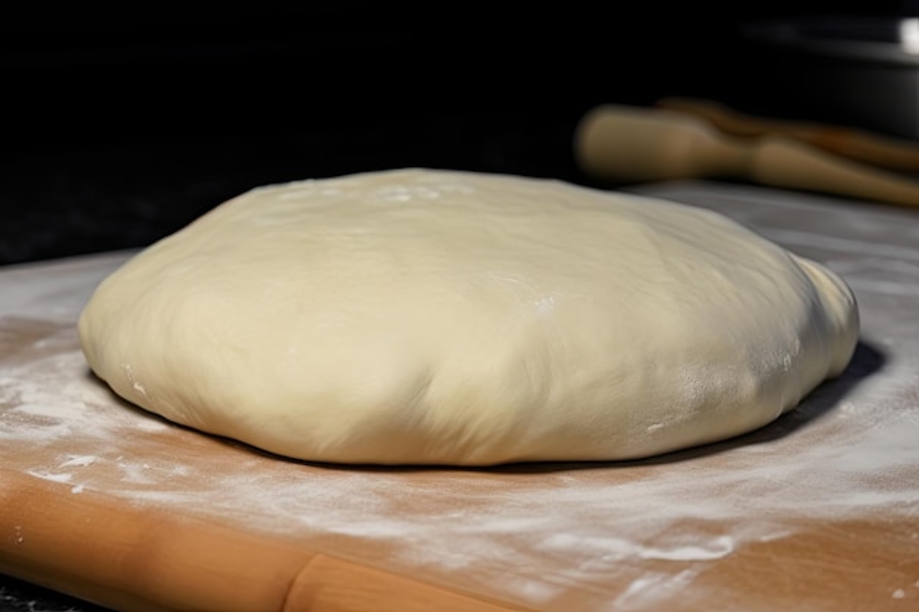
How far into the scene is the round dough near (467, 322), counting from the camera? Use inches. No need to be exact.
27 in

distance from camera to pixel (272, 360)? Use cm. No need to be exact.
69 cm

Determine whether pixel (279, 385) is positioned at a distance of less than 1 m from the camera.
yes

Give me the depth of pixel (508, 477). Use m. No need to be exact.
0.68 m

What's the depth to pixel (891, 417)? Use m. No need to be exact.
0.74 m

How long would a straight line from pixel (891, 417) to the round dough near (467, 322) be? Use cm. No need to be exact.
15 cm

